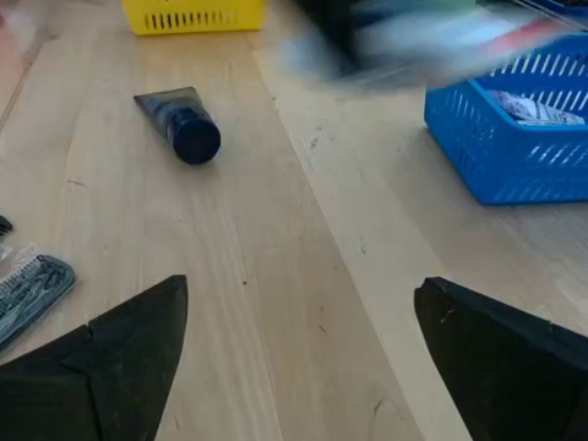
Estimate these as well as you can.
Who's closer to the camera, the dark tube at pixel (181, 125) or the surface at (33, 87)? the dark tube at pixel (181, 125)
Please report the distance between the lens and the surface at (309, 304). 17.6 centimeters or so.
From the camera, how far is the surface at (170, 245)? Roughly 19.2 centimeters.
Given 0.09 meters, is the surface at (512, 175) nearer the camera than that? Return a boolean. false
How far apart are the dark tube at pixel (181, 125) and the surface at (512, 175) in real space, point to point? About 17.6 centimeters.
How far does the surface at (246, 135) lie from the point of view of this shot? 26.8 centimeters or so.
